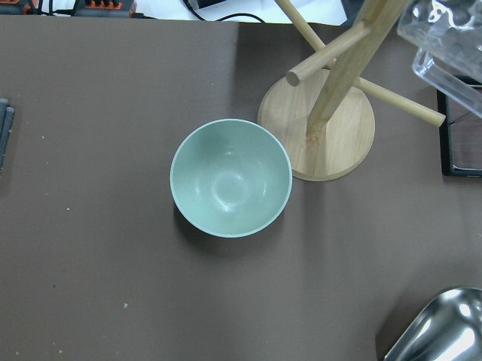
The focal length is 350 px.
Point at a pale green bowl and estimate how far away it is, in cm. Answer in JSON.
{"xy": [230, 179], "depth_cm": 43.5}
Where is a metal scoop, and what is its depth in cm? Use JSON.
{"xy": [441, 326], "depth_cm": 38.7}
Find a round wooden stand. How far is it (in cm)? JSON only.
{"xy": [332, 143], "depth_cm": 44.2}
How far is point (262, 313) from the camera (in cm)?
41.0
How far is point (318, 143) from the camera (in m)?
0.44
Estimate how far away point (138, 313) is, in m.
0.41
